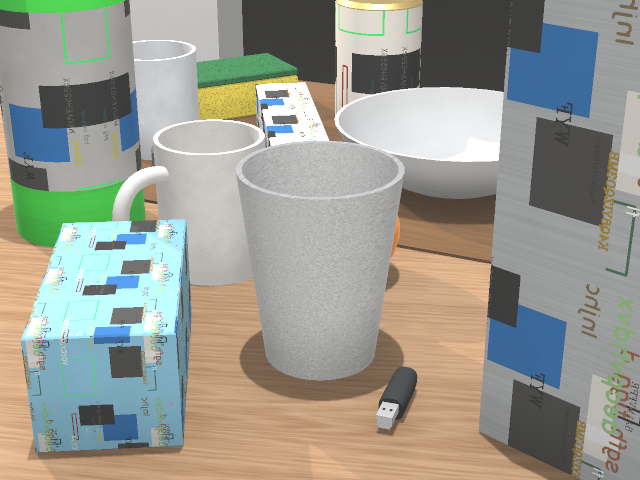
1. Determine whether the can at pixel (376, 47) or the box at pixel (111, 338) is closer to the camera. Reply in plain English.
I'd say the box.
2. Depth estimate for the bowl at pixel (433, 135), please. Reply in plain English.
About 0.851 m from the camera.
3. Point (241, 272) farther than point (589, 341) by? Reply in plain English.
Around 0.205 m deeper.
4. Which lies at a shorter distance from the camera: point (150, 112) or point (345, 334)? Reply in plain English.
Point (345, 334), by the look of it.
